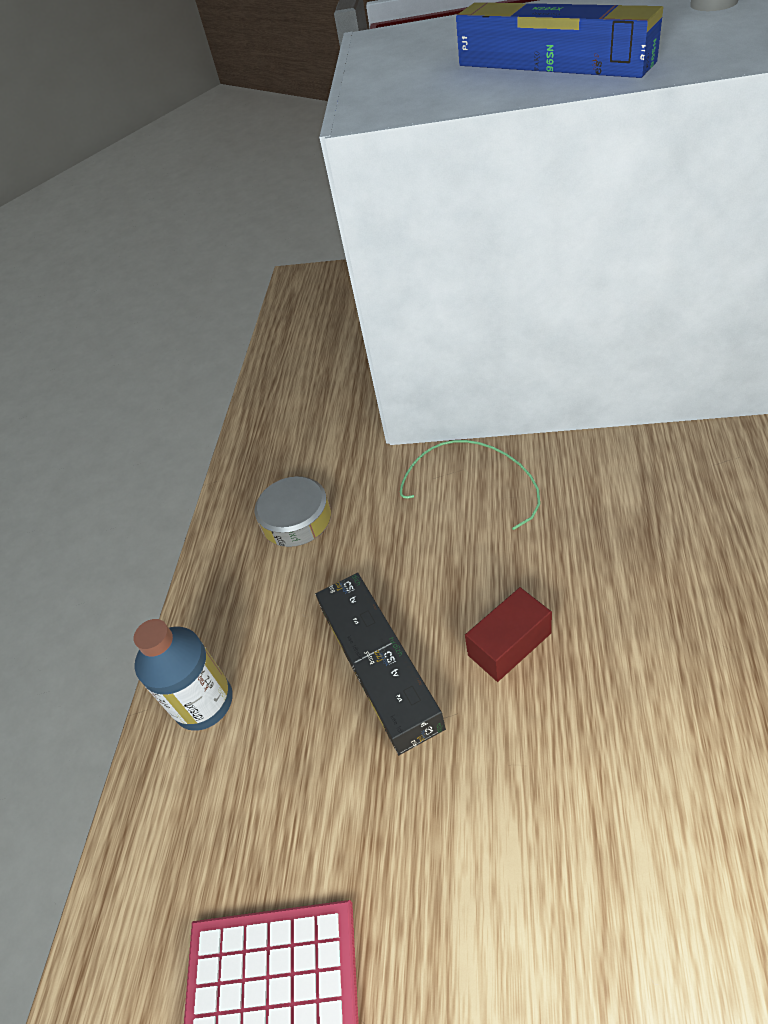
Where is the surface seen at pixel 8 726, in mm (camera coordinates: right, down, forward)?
(-859, 490, 1660)

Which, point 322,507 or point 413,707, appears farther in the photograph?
point 322,507

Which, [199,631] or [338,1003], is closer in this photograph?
[338,1003]

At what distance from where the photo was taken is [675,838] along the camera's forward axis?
22.80 inches

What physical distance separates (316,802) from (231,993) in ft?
0.503

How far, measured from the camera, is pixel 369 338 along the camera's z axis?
0.796 m

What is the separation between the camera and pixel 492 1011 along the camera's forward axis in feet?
1.724

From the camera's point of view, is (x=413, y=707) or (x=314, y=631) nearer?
(x=413, y=707)

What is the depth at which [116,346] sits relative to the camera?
2.606m

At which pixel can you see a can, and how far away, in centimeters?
[293,511], 82.5 centimeters

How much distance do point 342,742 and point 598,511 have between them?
14.60 inches

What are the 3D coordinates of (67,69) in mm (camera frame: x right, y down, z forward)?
(-1550, -2167, 3557)

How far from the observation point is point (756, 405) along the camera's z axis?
844mm

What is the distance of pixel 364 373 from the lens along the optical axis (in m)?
1.022

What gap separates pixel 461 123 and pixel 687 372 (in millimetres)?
377

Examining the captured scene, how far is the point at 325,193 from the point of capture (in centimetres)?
311.5

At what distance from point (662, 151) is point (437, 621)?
0.478 metres

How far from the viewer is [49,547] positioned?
2009 mm
